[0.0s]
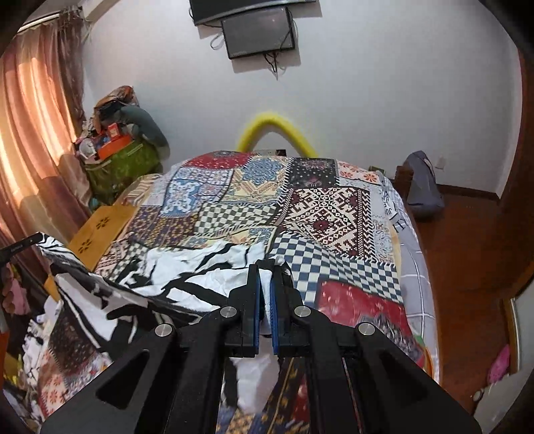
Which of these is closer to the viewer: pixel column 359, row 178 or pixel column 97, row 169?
Pixel column 359, row 178

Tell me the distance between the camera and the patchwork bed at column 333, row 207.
Approximately 18.6 in

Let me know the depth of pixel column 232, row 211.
Approximately 20.6 in

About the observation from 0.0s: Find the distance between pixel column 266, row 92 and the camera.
Approximately 43.6 in

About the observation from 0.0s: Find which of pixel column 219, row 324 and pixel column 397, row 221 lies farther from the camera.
Pixel column 397, row 221

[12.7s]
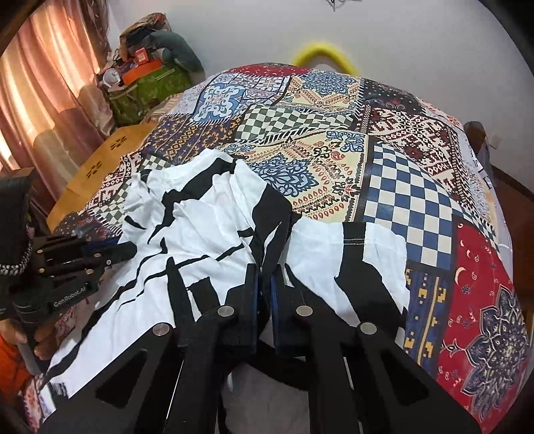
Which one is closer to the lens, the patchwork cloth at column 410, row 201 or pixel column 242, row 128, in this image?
The patchwork cloth at column 410, row 201

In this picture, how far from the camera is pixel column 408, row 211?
Approximately 5.6 in

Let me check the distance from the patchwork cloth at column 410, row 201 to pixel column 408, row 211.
Approximately 0.5 in

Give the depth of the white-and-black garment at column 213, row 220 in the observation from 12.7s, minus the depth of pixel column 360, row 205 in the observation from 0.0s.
-12.8 in

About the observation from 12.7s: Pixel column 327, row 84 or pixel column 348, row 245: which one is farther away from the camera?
Pixel column 327, row 84

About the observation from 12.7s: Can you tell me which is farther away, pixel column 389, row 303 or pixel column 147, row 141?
Pixel column 147, row 141

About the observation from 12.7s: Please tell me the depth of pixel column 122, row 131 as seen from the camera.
Approximately 25.6 in

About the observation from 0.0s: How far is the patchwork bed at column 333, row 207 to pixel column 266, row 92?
Approximately 39.8 in

